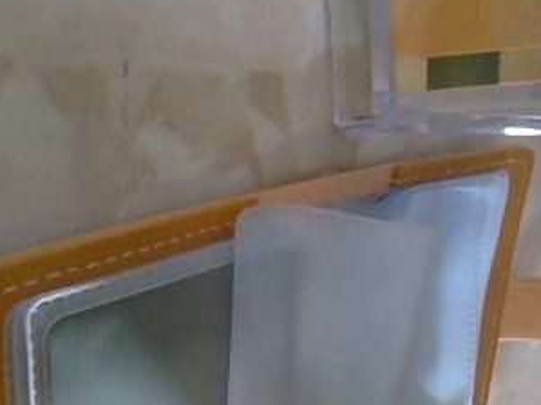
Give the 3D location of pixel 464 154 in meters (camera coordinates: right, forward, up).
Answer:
(0.046, 0.172, 0.011)

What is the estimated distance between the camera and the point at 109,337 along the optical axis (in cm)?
9.9

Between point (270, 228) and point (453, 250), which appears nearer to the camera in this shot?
point (270, 228)

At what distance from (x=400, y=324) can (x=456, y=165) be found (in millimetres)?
42

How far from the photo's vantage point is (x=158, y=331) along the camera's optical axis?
106 millimetres

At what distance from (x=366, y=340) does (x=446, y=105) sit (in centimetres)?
4.8

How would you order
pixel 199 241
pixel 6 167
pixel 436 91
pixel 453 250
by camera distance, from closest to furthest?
pixel 6 167 < pixel 199 241 < pixel 436 91 < pixel 453 250

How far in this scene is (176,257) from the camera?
107 mm

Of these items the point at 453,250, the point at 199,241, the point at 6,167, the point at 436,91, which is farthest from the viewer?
the point at 453,250

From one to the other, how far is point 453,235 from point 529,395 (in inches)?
4.90

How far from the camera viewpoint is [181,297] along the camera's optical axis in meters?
0.109

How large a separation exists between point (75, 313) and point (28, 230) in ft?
0.041

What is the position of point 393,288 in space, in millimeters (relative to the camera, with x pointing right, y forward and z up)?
(26, 146, -18)

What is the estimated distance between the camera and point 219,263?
11.3 cm

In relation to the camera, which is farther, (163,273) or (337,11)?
(337,11)

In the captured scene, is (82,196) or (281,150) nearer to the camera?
(82,196)

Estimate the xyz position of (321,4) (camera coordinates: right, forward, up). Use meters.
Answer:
(0.009, 0.127, 0.033)

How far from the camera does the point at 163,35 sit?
103 mm

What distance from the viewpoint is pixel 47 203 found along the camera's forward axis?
9.4cm

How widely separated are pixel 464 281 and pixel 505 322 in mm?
42

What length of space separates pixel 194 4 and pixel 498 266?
126mm

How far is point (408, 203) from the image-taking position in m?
0.158

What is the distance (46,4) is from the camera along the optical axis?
89 mm
